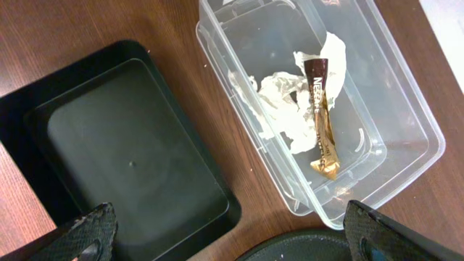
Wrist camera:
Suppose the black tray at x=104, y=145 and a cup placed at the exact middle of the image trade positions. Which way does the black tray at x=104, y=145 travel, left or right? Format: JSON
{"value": "right"}

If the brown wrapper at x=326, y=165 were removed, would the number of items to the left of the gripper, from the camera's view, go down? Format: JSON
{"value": "no"}

